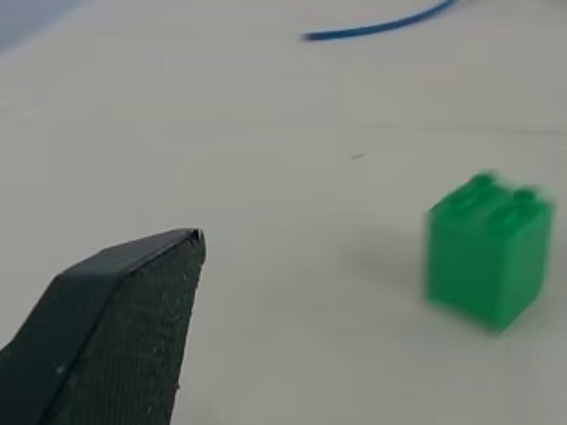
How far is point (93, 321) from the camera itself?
0.235 ft

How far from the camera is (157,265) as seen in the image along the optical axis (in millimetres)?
89

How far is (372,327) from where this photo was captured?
0.224m

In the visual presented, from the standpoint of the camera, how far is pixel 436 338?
21.8 cm

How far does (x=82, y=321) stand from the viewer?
7.2 centimetres

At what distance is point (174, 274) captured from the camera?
0.312 ft

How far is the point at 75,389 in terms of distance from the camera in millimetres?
67

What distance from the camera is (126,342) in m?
0.077

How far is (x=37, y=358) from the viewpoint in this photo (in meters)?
0.069
